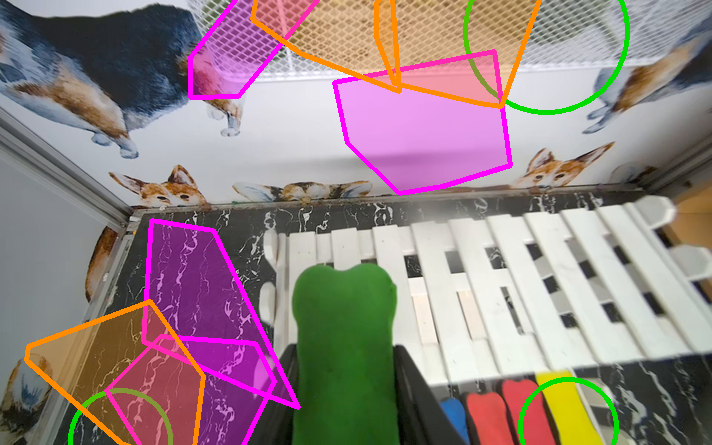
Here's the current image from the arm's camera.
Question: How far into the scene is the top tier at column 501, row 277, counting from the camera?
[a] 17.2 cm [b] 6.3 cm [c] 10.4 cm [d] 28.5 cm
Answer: [a] 17.2 cm

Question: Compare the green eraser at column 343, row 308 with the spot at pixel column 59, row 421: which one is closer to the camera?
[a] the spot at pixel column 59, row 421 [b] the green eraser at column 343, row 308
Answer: [b] the green eraser at column 343, row 308

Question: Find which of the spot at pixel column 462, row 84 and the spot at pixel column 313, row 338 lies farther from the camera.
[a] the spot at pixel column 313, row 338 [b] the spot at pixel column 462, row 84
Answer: [b] the spot at pixel column 462, row 84

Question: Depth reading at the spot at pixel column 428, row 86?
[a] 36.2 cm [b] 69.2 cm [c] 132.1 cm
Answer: [a] 36.2 cm

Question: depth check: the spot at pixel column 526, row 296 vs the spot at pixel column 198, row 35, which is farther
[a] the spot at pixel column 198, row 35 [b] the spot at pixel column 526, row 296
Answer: [a] the spot at pixel column 198, row 35

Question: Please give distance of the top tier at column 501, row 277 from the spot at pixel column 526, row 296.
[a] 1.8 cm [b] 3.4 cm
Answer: [a] 1.8 cm

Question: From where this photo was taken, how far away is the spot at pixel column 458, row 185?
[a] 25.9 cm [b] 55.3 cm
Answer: [b] 55.3 cm

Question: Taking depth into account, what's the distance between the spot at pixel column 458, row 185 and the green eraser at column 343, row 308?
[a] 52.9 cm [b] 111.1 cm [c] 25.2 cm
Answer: [a] 52.9 cm

